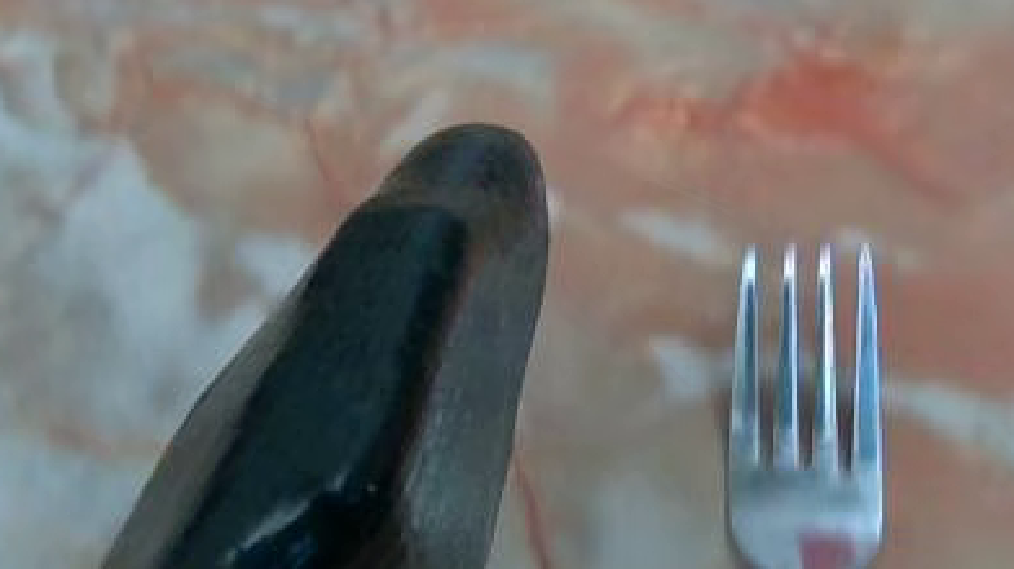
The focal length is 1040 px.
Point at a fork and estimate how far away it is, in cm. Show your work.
Position in the image: (805, 492)
Edges: (735, 544), (878, 544)
Apparent size = 878 - 735 = 143 px
Real size ≈ 1.9 cm
Depth = focal length * real size / apparent size = 1040 * 1.9 / 143 = 13.8 cm
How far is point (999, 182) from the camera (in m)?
0.184
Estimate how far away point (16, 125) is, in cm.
21.9
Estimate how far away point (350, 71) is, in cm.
22.2
